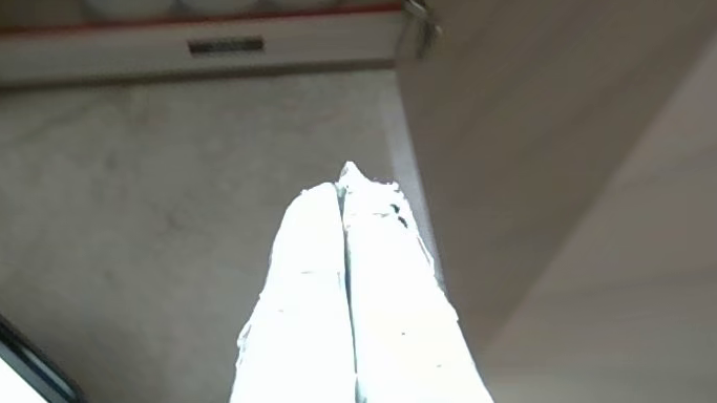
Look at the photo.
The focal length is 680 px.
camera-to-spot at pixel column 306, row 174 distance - 28.0 in
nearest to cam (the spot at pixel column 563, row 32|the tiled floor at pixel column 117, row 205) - The spot at pixel column 563, row 32
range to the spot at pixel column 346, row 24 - 24.8 in
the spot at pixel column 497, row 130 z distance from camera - 18.8 in
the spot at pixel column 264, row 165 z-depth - 27.7 in
